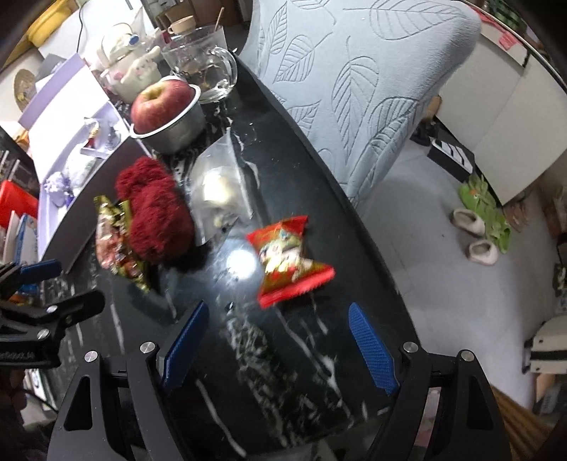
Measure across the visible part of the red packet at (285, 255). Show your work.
Real size: about 5.4 cm
Edge pixels: (273, 223), (300, 294)
Size in pixels = sqrt((300 - 273)^2 + (294 - 223)^2) = 76 px
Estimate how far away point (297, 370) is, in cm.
15.0
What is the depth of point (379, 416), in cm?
12.6
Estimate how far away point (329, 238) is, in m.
0.180
